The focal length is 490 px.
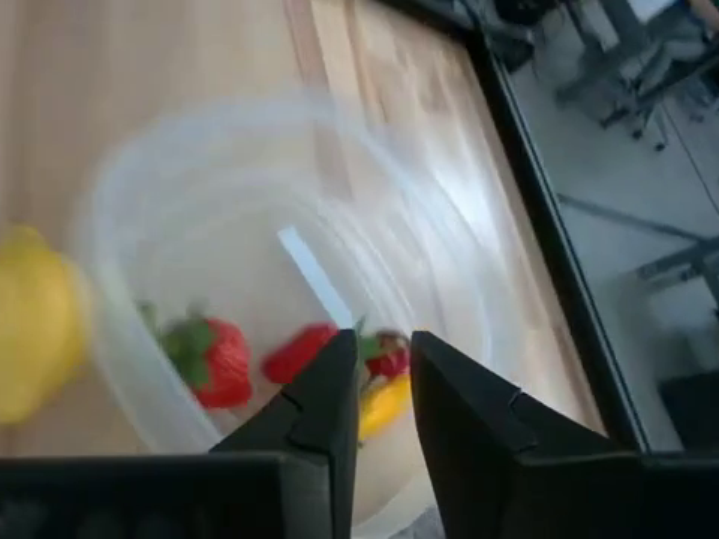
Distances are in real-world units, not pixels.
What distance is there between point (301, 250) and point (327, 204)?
36mm

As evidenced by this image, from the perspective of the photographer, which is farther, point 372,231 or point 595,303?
point 595,303

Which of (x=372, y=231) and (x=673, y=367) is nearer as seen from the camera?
(x=372, y=231)

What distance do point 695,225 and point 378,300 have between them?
171.99 inches

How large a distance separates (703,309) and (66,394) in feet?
12.478

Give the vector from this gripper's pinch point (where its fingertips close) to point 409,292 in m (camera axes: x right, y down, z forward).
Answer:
(0.020, -0.005, 0.166)

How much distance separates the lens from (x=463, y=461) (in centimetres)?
7.5

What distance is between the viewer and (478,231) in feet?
1.149

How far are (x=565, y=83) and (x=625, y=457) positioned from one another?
144.92 inches

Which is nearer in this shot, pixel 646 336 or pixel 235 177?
pixel 235 177

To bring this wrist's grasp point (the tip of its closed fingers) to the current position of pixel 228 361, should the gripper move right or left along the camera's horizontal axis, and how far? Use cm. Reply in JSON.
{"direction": "left", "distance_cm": 5.3}

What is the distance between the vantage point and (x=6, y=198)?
172 mm

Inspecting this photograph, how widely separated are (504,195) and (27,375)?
1.134 feet

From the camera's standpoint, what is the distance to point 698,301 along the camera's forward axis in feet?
10.420

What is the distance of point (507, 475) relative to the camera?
61 mm

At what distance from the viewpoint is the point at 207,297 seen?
0.658ft

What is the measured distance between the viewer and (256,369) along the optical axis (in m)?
0.198

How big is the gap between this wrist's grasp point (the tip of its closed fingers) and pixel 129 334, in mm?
82

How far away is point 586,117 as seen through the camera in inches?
129.55

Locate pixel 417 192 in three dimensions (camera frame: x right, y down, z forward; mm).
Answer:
(31, -42, 264)

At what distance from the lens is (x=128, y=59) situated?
228 millimetres

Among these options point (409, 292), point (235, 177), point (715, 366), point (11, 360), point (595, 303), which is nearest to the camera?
point (11, 360)

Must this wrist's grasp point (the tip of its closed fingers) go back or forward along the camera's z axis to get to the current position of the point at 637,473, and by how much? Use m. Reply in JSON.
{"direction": "back", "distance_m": 0.071}

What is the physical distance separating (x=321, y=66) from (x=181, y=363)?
229mm

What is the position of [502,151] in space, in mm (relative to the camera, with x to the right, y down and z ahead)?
(123, -101, 422)

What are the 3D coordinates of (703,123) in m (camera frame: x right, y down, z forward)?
(3.197, -1.360, 4.560)

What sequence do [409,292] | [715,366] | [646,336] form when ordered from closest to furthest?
1. [409,292]
2. [646,336]
3. [715,366]
